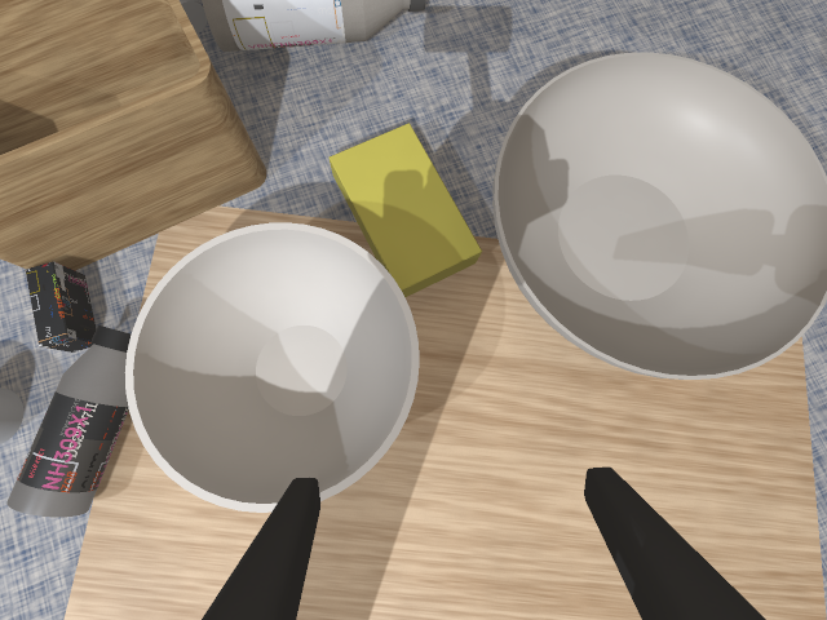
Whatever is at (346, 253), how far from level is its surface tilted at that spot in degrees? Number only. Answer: 79
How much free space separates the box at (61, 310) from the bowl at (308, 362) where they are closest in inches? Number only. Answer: 3.1
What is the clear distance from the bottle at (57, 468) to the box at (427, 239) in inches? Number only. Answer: 7.0
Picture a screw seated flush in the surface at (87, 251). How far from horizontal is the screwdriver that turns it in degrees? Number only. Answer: 0
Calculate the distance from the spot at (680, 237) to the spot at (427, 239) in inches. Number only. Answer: 8.6
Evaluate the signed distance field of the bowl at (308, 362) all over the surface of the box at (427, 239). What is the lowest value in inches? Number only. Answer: 0.9
